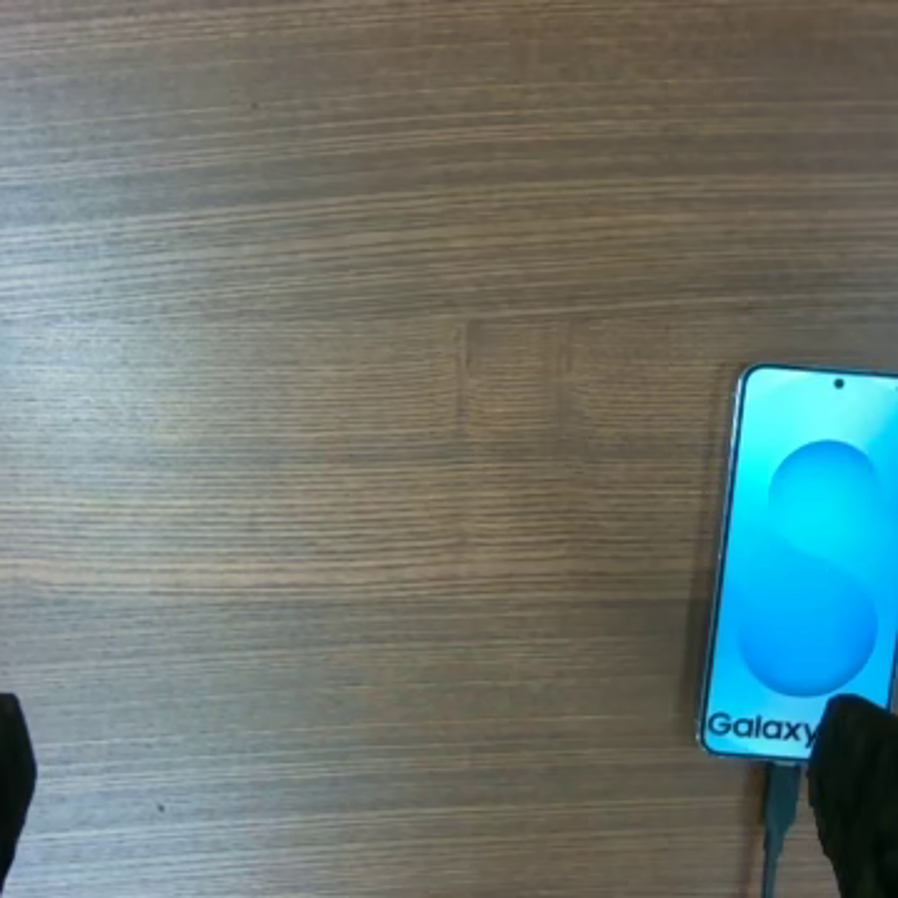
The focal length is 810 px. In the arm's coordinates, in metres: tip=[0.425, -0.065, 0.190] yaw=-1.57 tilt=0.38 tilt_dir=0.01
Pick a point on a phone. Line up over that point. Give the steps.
Phone: pixel (831, 437)
Spot straight below the gripper: (428, 503)
Gap right in the picture ≈ 0.143 m
Gap up in the picture ≈ 0.027 m
Picture right, in the arm's axes = (cos(yaw), sin(yaw)) = (cos(-1.57), sin(-1.57)) = (0.001, -1.000)
Picture up, in the arm's axes = (-sin(yaw), cos(yaw)) = (1.000, 0.001)
Move = gap right · picture right + gap up · picture up = 0.143 · (0.001, -1.000) + 0.027 · (1.000, 0.001) = (0.027, -0.143) m
New position = tip + move = (0.425, -0.065) + (0.027, -0.143) = (0.452, -0.208) m
Length of the move = √(0.027² + (-0.143)²) = 0.146 m
Lined up before moving (within 0.02 m)? 0.146 ≥ 0.02, so no
